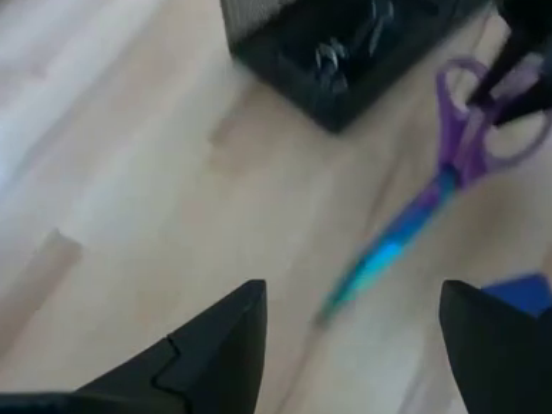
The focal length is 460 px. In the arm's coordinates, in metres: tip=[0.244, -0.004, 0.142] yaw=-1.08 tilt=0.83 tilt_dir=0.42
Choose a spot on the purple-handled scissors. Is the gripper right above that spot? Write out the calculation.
Purple-handled scissors: pixel (467, 162)
Spot straight below the gripper: (312, 386)
Offset right in the picture ≈ 0.087 m
Offset up in the picture ≈ 0.118 m
Picture right, in the arm's axes = (cos(yaw), sin(yaw)) = (cos(-1.08), sin(-1.08)) = (0.471, -0.882)
Picture up, in the arm's axes = (-sin(yaw), cos(yaw)) = (0.882, 0.471)
Move = offset right × picture right + offset up × picture up = 0.087 × (0.471, -0.882) + 0.118 × (0.882, 0.471) = (0.145, -0.021) m
Goal = tip + move = (0.244, -0.004) + (0.145, -0.021) = (0.389, -0.025) m
Distance to move = √(0.145² + (-0.021)²) = 0.147 m
Lined up (within 0.02 m)? 0.147 ≥ 0.02, so no
